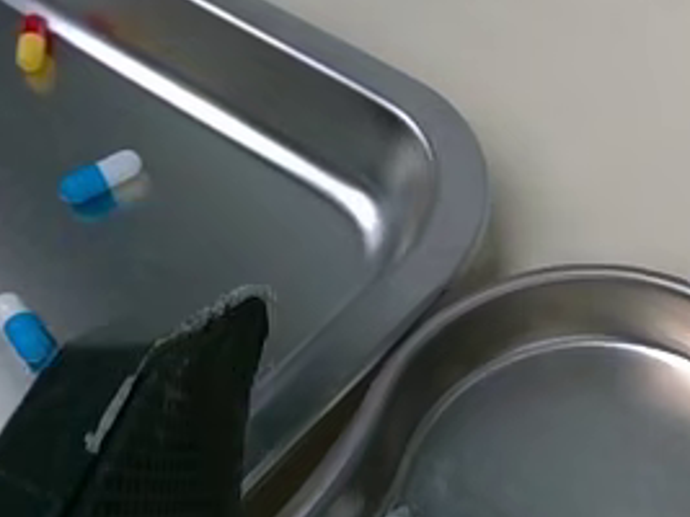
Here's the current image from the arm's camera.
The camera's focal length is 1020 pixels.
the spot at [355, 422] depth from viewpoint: 20.4 centimetres.
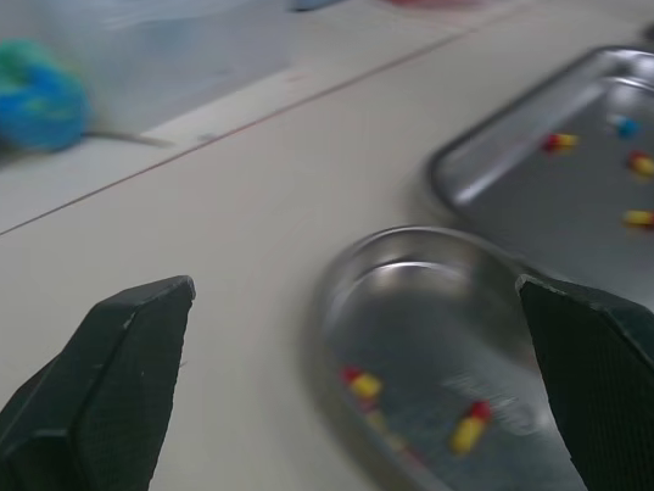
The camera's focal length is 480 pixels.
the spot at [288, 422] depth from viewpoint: 18.9 centimetres.
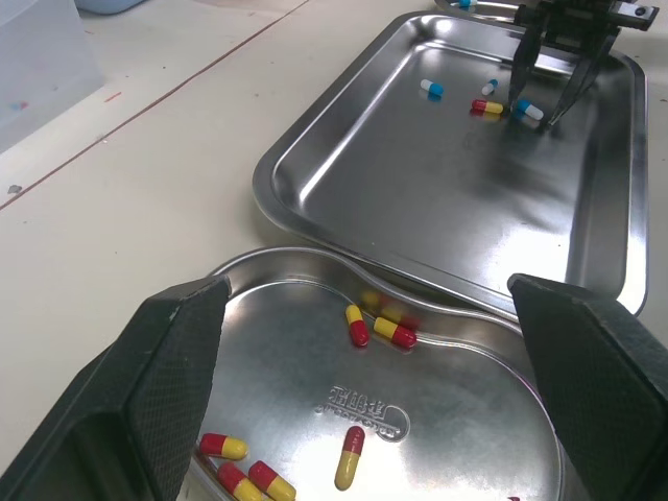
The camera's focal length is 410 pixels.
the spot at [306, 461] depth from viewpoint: 16.1 centimetres.
